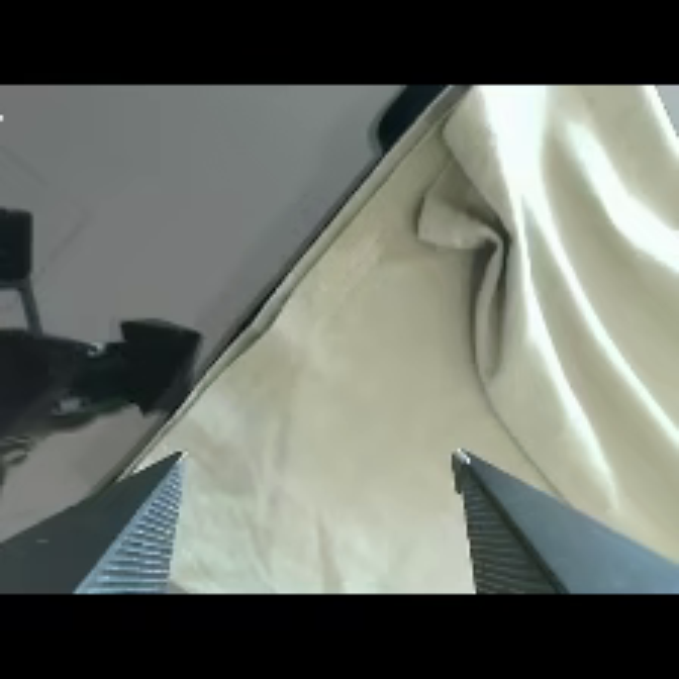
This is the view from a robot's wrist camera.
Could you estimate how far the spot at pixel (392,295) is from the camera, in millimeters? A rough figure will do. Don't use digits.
Two hundred ninety-eight millimetres
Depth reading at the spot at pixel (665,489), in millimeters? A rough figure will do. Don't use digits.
Three hundred sixty-nine millimetres
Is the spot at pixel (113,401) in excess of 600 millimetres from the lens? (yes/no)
No
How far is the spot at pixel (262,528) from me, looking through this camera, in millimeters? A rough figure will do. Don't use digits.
Two hundred eighty-four millimetres
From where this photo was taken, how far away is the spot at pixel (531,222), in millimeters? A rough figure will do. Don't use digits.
Three hundred seventeen millimetres
